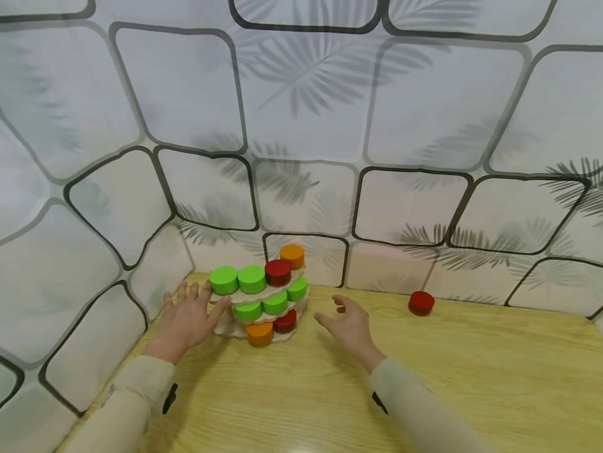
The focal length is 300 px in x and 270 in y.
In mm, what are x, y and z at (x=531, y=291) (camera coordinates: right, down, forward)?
(526, 167, 661)

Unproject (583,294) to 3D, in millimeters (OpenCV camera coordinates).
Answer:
(626, 167, 635)

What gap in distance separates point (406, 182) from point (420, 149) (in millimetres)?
70

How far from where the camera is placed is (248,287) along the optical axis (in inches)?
23.36

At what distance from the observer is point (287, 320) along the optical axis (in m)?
0.628

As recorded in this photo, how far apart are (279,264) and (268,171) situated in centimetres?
20.7

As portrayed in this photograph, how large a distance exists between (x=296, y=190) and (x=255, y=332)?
0.314m

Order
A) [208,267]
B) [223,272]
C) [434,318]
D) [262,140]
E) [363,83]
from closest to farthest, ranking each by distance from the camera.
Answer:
[363,83] < [262,140] < [223,272] < [434,318] < [208,267]

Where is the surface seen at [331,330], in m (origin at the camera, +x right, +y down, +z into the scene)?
(0.055, 0.210, 0.546)

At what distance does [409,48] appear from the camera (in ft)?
1.259

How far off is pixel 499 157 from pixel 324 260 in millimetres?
413

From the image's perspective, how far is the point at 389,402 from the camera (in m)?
0.425

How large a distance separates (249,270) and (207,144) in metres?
0.268

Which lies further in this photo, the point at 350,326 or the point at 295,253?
the point at 295,253

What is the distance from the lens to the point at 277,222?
639 mm

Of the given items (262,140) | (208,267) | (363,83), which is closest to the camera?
(363,83)

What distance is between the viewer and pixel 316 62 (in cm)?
41.4

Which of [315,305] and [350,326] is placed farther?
[315,305]

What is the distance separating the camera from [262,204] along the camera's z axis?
0.604 meters

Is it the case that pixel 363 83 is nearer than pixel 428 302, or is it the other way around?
pixel 363 83

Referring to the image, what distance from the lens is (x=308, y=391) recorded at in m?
0.543

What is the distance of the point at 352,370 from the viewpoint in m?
0.576

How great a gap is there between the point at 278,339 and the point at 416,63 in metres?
0.590
